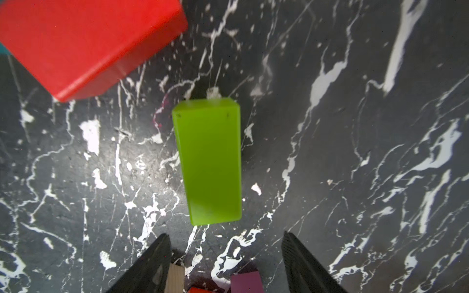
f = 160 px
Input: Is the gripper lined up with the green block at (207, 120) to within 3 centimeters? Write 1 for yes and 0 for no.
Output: 0
